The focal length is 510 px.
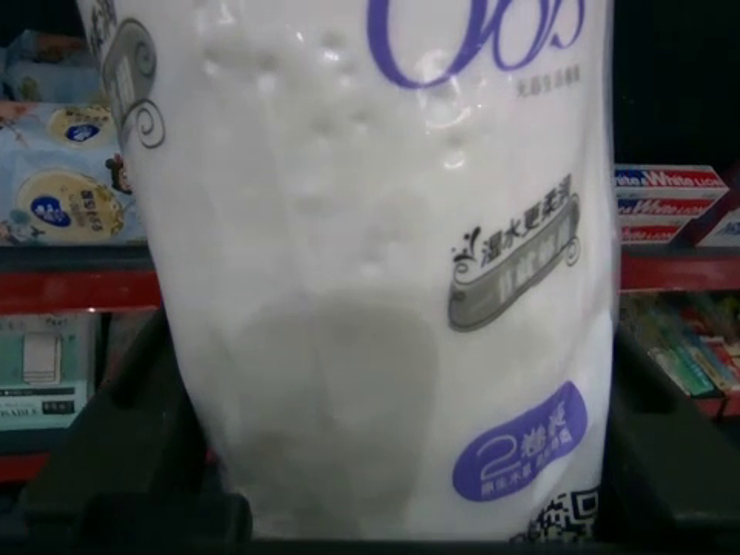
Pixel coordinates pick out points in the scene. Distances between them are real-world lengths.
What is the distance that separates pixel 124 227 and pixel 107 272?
4.4 cm

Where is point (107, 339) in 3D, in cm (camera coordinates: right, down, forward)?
(-42.5, 10.1, 78.1)

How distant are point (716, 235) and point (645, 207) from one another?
0.107 m

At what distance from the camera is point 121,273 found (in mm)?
427

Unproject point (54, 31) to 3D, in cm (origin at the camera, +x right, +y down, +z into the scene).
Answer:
(-31.2, -24.3, 47.2)

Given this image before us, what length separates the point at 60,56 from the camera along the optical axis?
445 millimetres

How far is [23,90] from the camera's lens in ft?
1.416

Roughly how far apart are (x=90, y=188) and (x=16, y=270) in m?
0.106

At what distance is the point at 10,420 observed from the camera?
2.280 feet

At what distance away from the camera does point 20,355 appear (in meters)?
0.701

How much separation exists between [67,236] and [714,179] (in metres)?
0.604

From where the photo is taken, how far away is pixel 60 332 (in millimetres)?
718

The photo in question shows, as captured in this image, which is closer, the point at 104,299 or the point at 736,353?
the point at 104,299

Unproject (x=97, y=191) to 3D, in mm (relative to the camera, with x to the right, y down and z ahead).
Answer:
(-218, -68, 386)

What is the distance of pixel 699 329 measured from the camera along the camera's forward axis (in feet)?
3.365

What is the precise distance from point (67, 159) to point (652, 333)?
1.009 metres

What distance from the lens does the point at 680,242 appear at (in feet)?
1.879

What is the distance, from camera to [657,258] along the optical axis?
1.829 ft

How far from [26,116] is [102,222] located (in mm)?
99

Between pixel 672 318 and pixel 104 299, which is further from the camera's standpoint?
pixel 672 318
